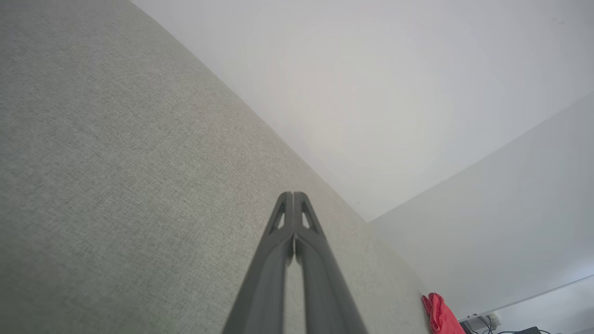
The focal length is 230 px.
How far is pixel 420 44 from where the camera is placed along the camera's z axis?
0.520m

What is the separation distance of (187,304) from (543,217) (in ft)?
3.907

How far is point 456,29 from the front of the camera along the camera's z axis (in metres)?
0.490

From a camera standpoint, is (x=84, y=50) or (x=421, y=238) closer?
(x=84, y=50)

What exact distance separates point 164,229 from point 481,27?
0.695 m

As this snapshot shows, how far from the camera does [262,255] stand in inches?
2.77

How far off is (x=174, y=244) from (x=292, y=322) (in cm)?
13.3

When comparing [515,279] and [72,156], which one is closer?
[72,156]

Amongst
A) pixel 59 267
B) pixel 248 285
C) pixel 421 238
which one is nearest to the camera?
pixel 248 285

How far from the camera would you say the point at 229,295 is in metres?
0.189

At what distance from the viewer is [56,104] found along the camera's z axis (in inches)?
6.87

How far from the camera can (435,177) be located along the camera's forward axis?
0.726 meters

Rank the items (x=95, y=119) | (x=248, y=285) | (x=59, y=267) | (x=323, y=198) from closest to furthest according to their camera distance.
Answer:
(x=248, y=285) < (x=59, y=267) < (x=95, y=119) < (x=323, y=198)

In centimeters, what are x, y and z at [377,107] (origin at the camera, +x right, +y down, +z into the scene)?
(22.4, -14.1, 62.1)

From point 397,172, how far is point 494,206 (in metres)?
0.415

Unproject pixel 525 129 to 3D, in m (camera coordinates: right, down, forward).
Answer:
(0.657, -0.085, 0.623)

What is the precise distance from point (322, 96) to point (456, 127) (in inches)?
15.47

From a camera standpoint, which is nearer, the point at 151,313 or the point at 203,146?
the point at 151,313

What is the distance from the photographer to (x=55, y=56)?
200mm

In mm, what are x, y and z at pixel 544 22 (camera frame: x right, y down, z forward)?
(551, -305, 465)

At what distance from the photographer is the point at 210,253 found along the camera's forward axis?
0.197m

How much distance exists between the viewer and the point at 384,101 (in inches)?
23.98

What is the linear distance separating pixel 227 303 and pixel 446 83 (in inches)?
25.95
